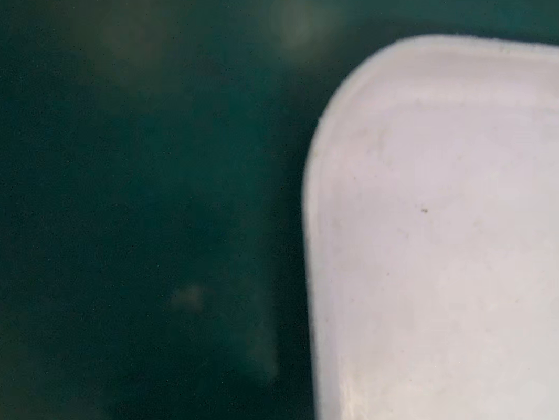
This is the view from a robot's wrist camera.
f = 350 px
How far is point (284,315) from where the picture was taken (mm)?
Approximately 90 mm.
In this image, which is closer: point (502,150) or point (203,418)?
Point (203,418).
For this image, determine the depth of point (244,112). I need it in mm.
Its depth is about 90 mm.
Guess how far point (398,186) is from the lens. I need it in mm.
Maybe 103 mm.
